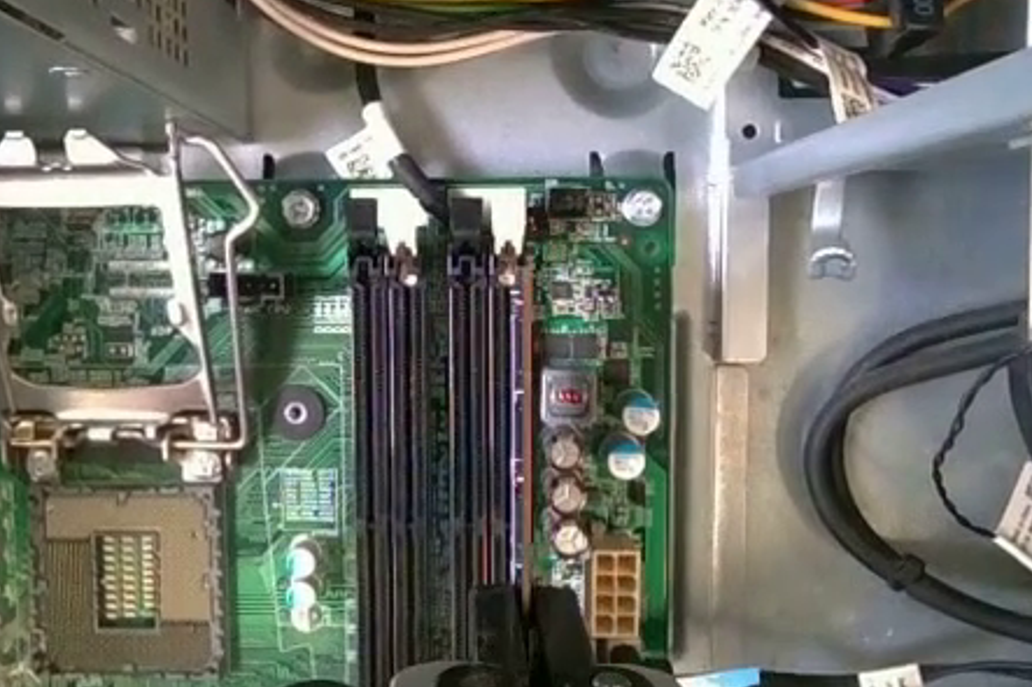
What's the depth of the square silver processor socket in this frame?
0.200 meters
In this image, is the square silver processor socket narrower than 0.02 meters?
no
